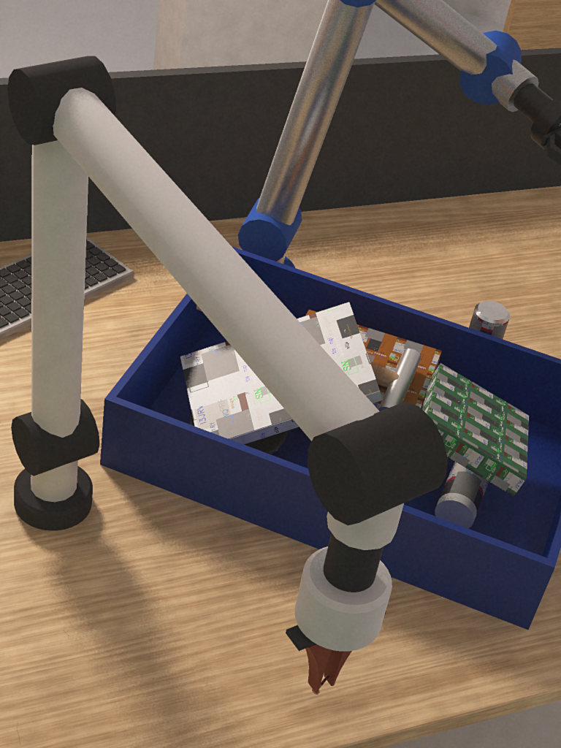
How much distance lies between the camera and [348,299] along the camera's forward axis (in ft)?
6.264

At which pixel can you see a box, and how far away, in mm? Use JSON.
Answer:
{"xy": [479, 429], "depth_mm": 1654}

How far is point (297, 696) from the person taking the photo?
4.894 feet

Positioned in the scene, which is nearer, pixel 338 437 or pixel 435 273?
pixel 338 437

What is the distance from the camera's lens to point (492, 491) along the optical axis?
1.790 metres

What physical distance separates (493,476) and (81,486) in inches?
20.56

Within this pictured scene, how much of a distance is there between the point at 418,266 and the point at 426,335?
1.036 feet

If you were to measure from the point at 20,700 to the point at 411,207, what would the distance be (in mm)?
1228

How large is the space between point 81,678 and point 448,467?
618mm

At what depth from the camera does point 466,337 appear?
1871 mm

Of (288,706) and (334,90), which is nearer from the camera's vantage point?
(288,706)

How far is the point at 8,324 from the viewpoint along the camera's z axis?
6.226ft

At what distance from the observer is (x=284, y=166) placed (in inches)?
75.03

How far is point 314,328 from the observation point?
5.854ft

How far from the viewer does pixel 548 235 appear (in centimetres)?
231.3

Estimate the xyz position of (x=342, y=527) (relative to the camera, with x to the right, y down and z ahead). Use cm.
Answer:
(5.0, 12.4, 103.7)

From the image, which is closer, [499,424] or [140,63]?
[499,424]

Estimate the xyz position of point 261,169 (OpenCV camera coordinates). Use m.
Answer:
(-0.032, -0.355, 2.237)
